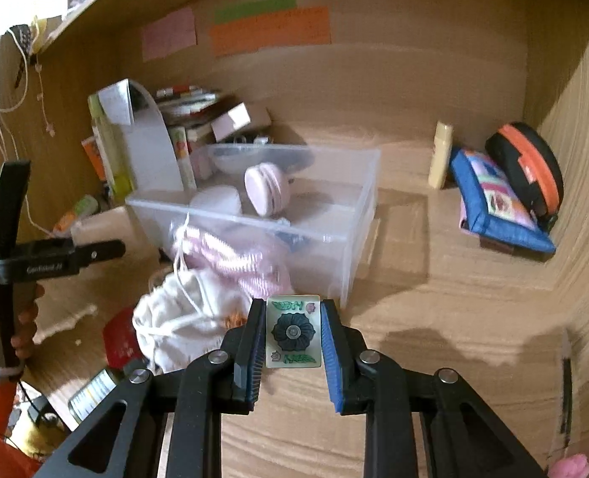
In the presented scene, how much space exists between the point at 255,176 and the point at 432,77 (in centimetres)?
29.8

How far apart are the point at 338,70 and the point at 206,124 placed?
22.4 cm

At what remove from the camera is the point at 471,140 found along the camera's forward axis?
0.322 m

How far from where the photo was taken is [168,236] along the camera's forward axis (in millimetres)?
261

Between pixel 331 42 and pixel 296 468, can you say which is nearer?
pixel 296 468

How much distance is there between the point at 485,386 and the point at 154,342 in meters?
0.238

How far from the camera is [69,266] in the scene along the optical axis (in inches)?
5.82

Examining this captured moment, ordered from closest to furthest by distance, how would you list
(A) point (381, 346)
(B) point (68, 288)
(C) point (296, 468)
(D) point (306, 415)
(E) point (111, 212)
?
(C) point (296, 468), (D) point (306, 415), (A) point (381, 346), (E) point (111, 212), (B) point (68, 288)

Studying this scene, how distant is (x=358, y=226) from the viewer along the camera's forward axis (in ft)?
0.605

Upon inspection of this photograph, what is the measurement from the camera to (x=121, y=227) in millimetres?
221

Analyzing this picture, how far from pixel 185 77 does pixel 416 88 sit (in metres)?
0.408

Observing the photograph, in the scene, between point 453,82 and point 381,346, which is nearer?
point 381,346

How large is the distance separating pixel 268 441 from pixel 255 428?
0.043 feet

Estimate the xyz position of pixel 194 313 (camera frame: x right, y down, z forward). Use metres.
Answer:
(-0.066, 0.049, 0.160)

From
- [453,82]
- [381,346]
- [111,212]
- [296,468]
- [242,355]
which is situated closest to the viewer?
[242,355]

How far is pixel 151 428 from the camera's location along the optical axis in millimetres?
49

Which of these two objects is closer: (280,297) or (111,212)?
(280,297)

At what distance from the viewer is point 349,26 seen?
28.1 centimetres

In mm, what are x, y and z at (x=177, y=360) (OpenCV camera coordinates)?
(-72, 75, 136)

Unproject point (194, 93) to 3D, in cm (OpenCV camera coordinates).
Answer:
(-16.7, -24.8, 36.9)

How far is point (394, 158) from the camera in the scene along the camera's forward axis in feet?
1.289

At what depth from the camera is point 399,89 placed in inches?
12.65

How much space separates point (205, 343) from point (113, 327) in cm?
12.6
